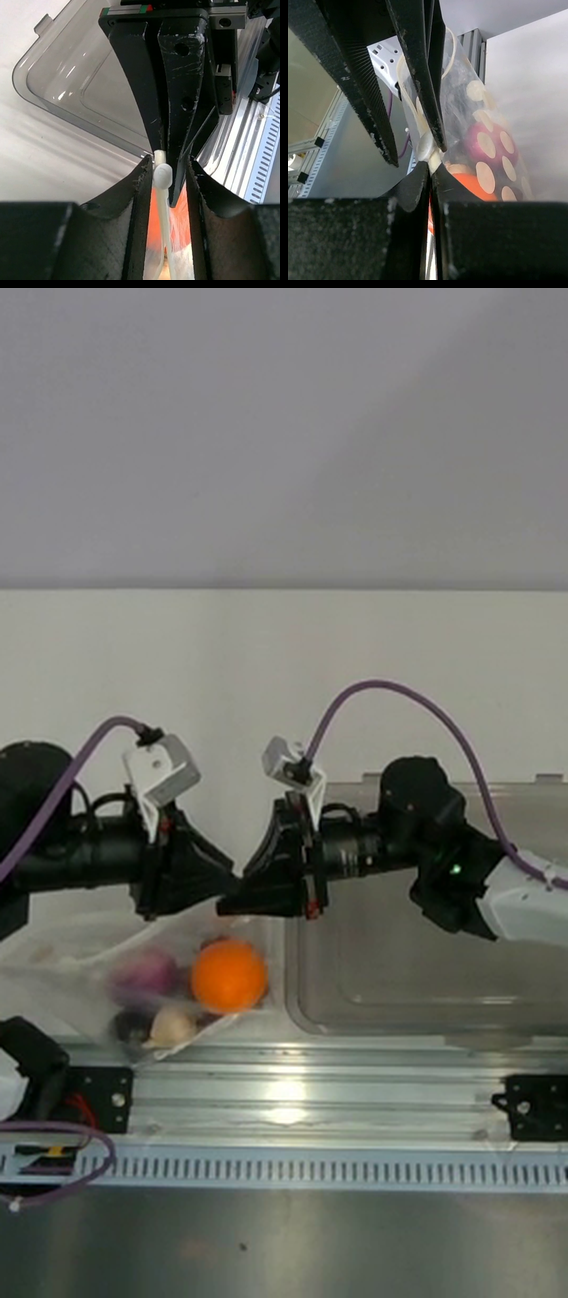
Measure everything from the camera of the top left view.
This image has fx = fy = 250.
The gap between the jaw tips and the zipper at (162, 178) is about 1.4 centimeters.
